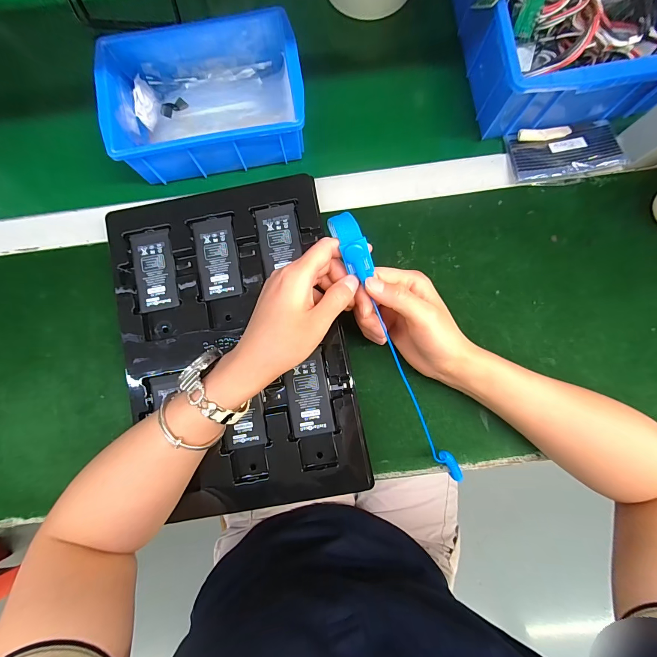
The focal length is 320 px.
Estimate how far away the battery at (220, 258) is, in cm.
34.0
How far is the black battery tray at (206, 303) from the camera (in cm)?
34.0
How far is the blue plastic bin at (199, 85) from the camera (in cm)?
34.8
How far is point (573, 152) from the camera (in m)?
0.343
